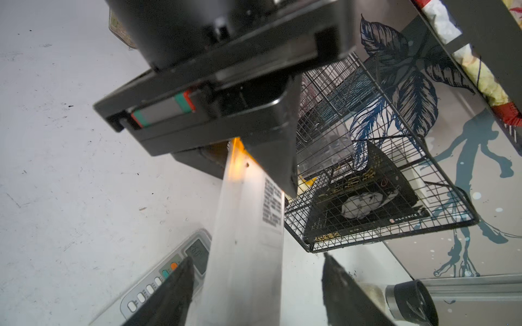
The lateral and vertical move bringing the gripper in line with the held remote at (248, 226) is 4 mm left and 28 mm up.
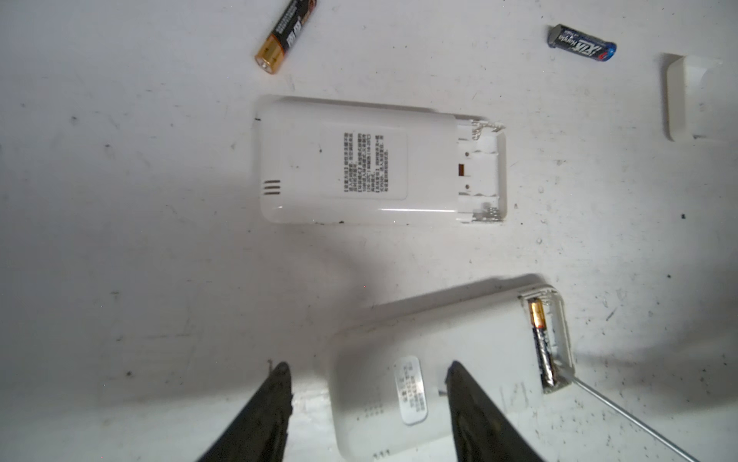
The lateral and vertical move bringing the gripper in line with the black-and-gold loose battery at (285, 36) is 37 mm left and 107 mm up.
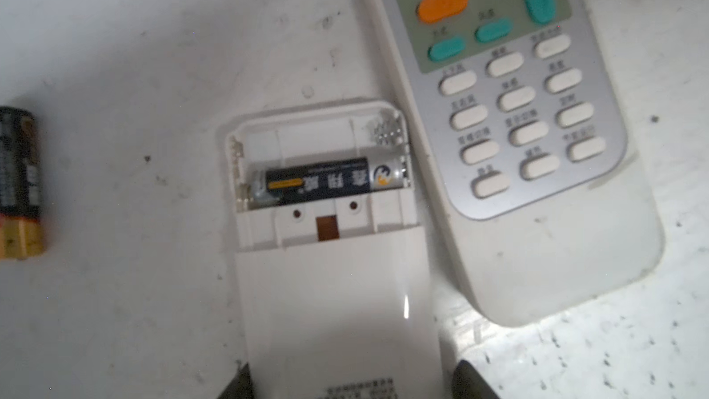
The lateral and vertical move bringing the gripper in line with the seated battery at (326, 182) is 7 mm left and 55 mm up.
